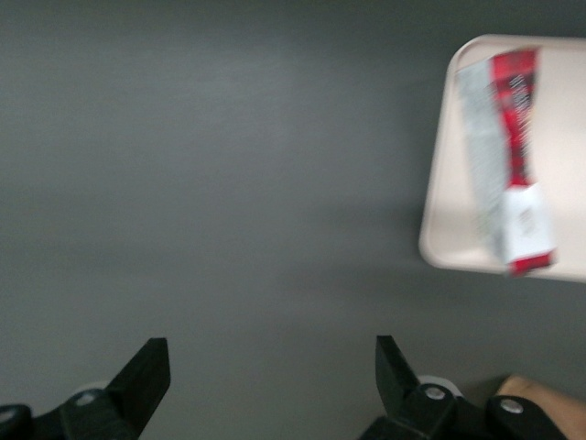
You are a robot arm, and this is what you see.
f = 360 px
With the gripper as reference, the tray at (447, 220) sits to the right.
The TCP, moving up or down in the tool frame to center on the box at (513, 155), needs to go 3.5 inches up.
The lateral shift required before the jaws line up with the box at (513, 155) is 8.6 inches to the right.
Measured from the camera, the box at (513, 155) is 13.2 inches away.
In the pointing direction, the distance still to close between the jaws and the tray at (447, 220) is 11.0 inches.
In the wrist view, the vertical jog that puts the tool tip in line with the tray at (447, 220) is 0.5 inches up.
